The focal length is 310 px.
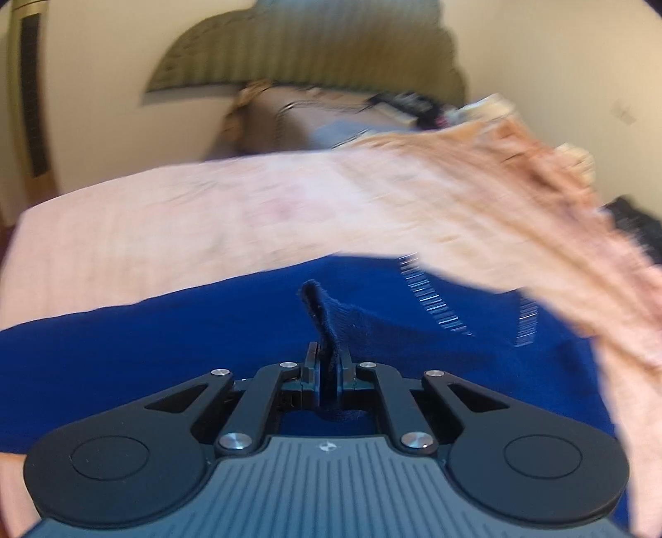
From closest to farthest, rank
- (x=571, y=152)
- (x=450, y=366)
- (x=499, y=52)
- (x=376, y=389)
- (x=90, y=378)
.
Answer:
(x=376, y=389)
(x=90, y=378)
(x=450, y=366)
(x=571, y=152)
(x=499, y=52)

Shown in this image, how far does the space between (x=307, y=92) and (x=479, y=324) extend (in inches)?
44.56

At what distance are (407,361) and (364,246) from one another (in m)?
0.158

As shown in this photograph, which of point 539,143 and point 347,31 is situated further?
point 347,31

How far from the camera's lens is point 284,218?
0.353 m

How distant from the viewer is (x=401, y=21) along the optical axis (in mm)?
1130

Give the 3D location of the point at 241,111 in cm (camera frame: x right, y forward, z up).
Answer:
(-31.0, 100.3, 60.0)

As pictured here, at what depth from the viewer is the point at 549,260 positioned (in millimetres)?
431

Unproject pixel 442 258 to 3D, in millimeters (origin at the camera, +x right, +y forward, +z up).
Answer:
(145, 364, 20)

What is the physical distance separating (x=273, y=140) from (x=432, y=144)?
487 millimetres

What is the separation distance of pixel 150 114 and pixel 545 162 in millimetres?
1335

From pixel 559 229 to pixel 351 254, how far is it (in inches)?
21.10

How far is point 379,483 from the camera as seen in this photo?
4.6 cm

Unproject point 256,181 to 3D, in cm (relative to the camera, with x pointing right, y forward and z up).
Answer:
(-9.4, 40.0, 12.5)

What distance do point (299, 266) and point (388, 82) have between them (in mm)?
1507

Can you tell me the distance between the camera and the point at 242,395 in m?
0.086

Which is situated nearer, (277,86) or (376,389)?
(376,389)

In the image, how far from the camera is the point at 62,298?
7.96 inches

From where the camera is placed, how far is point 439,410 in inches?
2.94

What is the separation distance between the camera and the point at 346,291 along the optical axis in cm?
27.6

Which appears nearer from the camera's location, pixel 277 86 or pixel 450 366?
pixel 450 366

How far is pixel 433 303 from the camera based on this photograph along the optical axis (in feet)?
0.953

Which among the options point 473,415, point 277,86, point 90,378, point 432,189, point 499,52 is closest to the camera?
point 473,415
